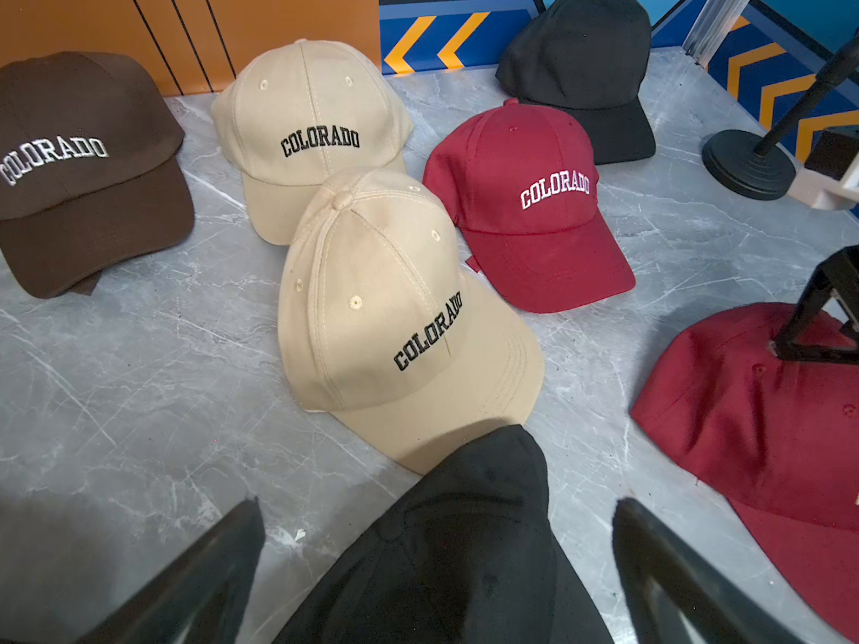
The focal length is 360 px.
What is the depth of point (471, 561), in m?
0.197
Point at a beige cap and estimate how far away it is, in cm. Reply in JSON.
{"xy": [308, 113], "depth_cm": 35.3}
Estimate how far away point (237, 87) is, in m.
0.355
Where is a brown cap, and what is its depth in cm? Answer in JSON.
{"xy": [64, 136], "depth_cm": 31.2}
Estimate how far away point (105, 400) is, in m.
0.290
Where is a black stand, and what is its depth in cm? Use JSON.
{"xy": [745, 161], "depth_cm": 47.4}
